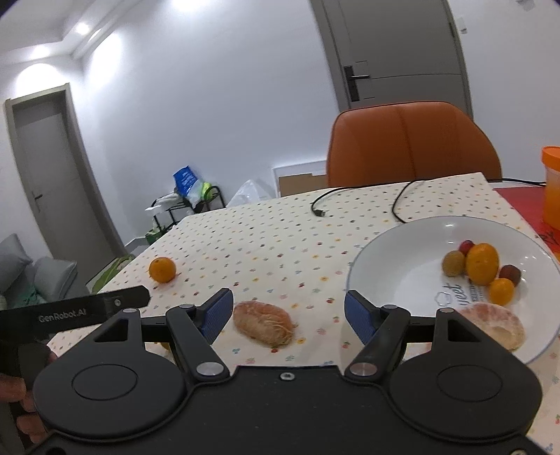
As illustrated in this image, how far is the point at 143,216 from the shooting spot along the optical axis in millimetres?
2362

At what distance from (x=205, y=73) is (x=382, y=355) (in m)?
1.993

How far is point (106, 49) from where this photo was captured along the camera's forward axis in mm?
1553

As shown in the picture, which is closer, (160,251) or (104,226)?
(160,251)

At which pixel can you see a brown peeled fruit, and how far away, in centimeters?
(263, 323), 22.8 centimeters

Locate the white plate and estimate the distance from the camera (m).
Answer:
[403, 270], 0.247 m

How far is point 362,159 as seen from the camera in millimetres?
570

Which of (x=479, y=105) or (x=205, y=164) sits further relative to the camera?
(x=205, y=164)

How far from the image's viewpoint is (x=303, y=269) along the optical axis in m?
0.312

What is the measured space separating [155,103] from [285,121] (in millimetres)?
1124

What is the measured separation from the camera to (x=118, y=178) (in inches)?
87.16

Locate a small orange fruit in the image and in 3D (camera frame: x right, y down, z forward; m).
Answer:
(501, 291), at (0.181, 0.050, 0.161)

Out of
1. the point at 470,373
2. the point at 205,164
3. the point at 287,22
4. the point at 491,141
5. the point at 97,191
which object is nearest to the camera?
the point at 470,373

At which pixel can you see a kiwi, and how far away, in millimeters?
(453,263), 216 millimeters

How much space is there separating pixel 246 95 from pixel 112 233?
1.965 meters

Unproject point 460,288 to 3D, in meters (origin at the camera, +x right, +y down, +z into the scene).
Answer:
(0.166, 0.055, 0.206)

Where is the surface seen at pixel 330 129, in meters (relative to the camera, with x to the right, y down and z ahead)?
(0.273, -0.652, 1.571)

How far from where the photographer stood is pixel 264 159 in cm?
178.0

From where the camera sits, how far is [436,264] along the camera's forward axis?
244 millimetres

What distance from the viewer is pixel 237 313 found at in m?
0.250

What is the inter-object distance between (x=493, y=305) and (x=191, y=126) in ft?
6.729
